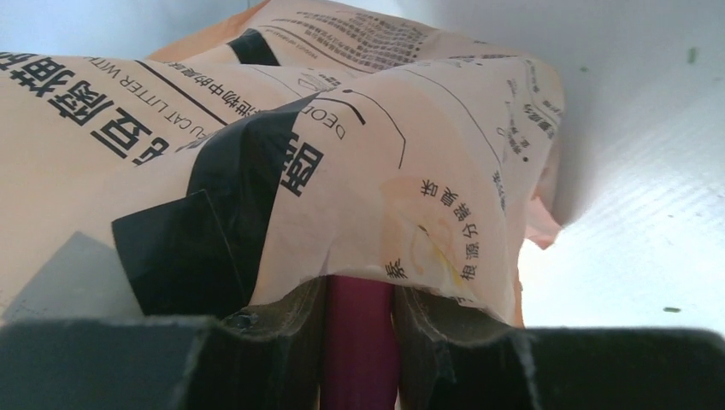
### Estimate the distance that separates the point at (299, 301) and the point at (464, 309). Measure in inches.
roughly 1.5 inches

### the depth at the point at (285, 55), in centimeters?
roughly 18.4 centimeters

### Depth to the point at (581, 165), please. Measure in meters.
roughly 0.208 meters

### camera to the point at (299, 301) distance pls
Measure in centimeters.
roughly 8.7 centimeters

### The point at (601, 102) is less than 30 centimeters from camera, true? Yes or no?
yes

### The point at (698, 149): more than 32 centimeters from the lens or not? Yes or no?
no

